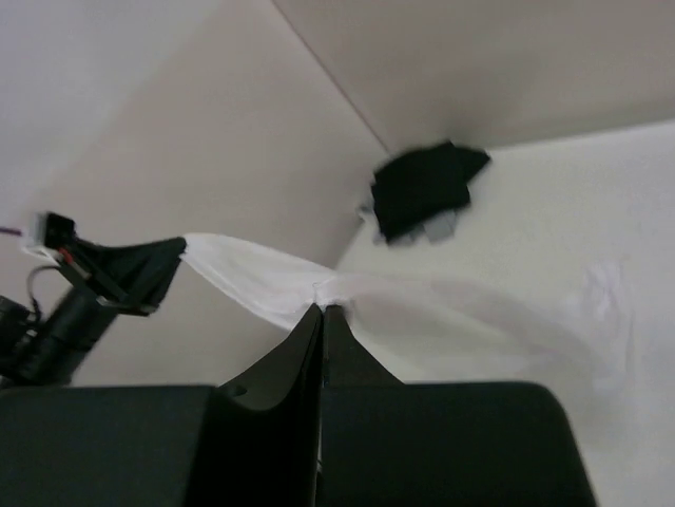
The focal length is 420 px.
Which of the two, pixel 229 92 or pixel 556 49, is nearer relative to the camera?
pixel 556 49

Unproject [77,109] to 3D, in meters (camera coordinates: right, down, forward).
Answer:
(-0.448, -0.253, 0.702)

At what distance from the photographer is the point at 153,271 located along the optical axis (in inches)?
16.56

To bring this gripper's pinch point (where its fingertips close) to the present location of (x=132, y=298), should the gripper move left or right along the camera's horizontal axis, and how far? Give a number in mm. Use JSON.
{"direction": "left", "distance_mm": 206}

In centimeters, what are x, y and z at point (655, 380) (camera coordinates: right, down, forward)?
(32.9, 12.8, 42.6)

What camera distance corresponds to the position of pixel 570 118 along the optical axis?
0.73 m

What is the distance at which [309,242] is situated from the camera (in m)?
1.04

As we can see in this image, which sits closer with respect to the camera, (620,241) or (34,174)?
(620,241)

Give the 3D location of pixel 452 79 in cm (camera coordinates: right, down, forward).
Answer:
(22.6, -35.2, 81.9)

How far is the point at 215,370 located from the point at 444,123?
752 mm

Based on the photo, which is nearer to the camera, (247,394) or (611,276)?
(247,394)

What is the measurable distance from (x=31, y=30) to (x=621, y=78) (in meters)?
0.93

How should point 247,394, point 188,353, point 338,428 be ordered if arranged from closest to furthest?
point 338,428 → point 247,394 → point 188,353

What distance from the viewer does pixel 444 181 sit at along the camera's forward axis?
791mm

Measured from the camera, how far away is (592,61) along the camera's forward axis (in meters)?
0.64

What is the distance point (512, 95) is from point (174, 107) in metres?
0.65

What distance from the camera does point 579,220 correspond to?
0.59m

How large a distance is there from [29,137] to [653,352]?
91.8 centimetres

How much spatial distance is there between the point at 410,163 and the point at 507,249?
1.001ft

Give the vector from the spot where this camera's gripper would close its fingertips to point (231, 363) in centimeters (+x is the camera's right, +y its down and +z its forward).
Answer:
(-23.8, 22.1, 78.4)

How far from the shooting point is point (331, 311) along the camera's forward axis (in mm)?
136

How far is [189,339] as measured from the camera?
0.87 metres

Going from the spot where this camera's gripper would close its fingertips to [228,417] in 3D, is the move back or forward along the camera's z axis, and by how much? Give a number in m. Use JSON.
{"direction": "back", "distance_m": 0.111}

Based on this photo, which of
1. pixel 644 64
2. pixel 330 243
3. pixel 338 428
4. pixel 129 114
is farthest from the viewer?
pixel 330 243

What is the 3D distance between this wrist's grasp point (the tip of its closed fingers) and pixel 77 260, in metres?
0.36

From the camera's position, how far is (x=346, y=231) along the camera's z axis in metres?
1.01

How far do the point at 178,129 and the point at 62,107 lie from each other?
0.20 metres
